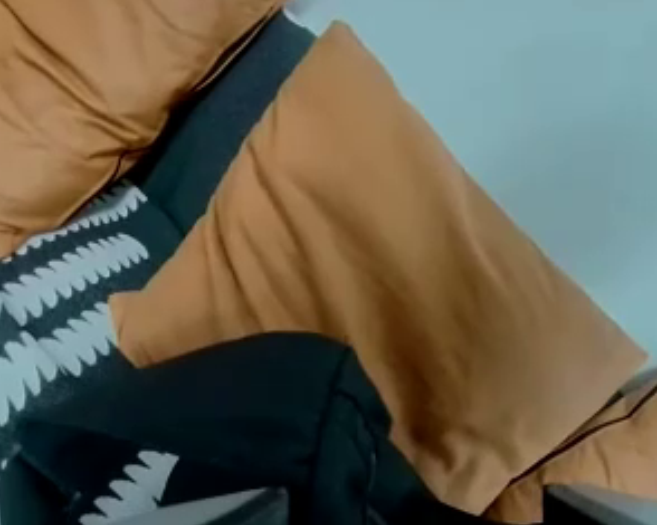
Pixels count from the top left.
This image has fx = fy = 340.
Operator: Estimate the real-world distance between the surface at (412, 233) and the surface at (602, 242).
A) 350 millimetres
B) 164 millimetres
C) 747 millimetres
Robot: A)
Operator: Please tell me the depth of the surface at (497, 177) as seen from the camera.
A) 431 millimetres
B) 160 millimetres
C) 263 millimetres
Robot: A)
Operator: Range to the surface at (602, 242)?
A) 396 millimetres
B) 264 millimetres
Robot: A)
Operator: Say whether the surface at (119, 278) is located less than 550 millimetres from the camera that shot this.
A) Yes
B) No
Robot: A)
Operator: Can you tell how far the surface at (517, 363) is from the camera?
A) 570 millimetres
B) 272 millimetres
Robot: B)
Operator: Please report the distance between the lens and the surface at (586, 387).
A) 291 millimetres
B) 471 millimetres
Robot: A)
Operator: I'd like the distance from the camera to the surface at (642, 45).
A) 121 millimetres
B) 301 millimetres
C) 191 millimetres
D) 475 millimetres
Robot: B)
Operator: What's the camera's distance to the surface at (412, 233)?
A) 184 millimetres
B) 275 millimetres
Robot: B)
